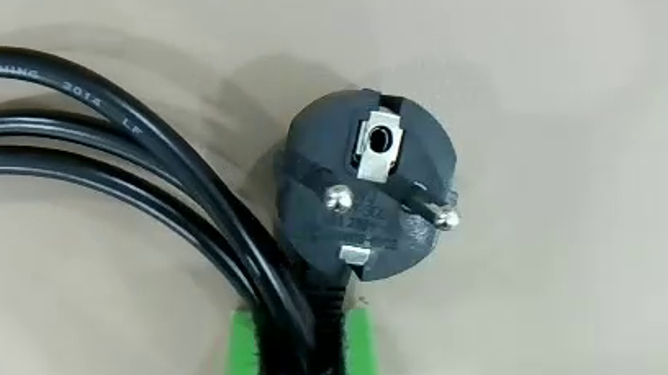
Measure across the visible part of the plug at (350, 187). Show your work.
Real span ≈ 3.4 cm
Edge pixels: (277, 190), (454, 183)
Apparent span = √((454 - 277)² + (190 - 183)²) = 177 px
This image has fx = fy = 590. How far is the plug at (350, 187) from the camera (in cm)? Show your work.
Distance from the camera = focal length × real span / apparent span = 590 × 3.4 / 177 = 11.3 cm
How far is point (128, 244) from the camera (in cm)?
14.2
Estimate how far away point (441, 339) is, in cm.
16.4
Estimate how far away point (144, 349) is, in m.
0.152
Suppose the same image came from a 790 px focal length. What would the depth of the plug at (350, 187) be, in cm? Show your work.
Distance from the camera = focal length × real span / apparent span = 790 × 3.4 / 177 = 15.2 cm
